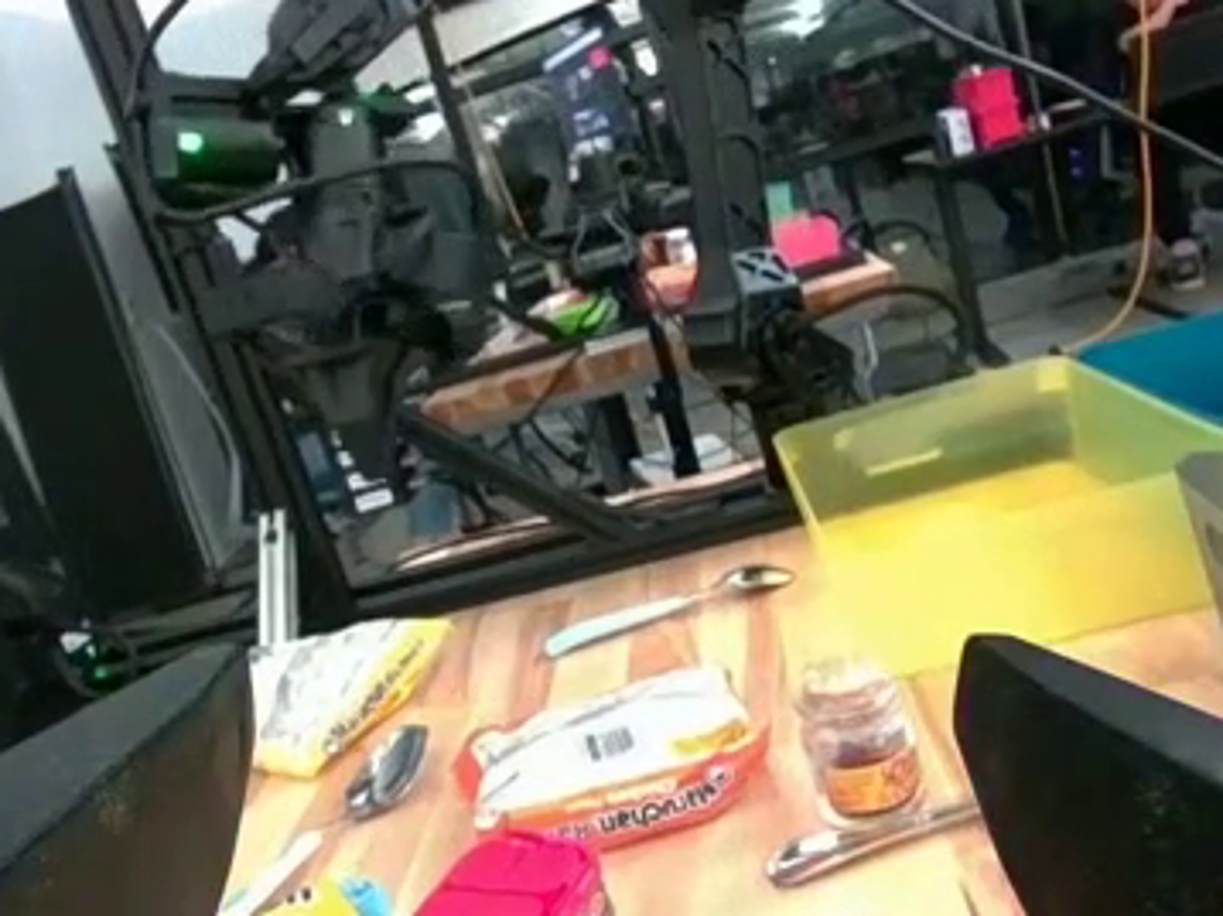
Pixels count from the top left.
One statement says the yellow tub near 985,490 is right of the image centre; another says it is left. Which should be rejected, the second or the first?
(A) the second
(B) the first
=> (A) the second
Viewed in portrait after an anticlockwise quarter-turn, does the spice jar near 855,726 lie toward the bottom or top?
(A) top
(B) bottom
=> (A) top
